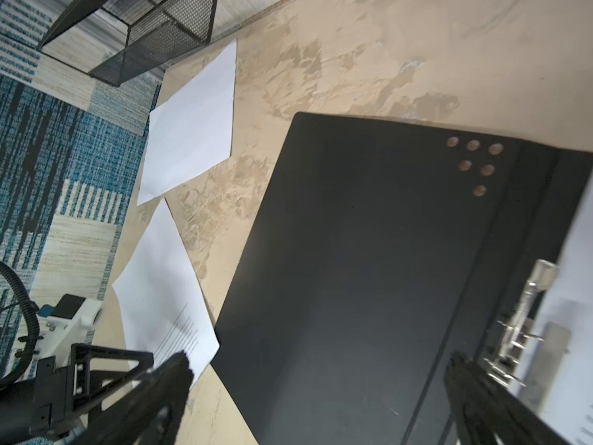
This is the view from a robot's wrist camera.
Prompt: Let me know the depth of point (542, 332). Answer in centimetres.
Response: 14.5 centimetres

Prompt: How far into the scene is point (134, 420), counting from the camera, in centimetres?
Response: 7.2 centimetres

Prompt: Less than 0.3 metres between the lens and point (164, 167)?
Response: no

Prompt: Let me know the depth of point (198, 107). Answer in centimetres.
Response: 49.2 centimetres

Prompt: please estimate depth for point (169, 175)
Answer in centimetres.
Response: 51.1 centimetres

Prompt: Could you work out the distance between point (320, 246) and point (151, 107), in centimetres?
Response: 64.4 centimetres

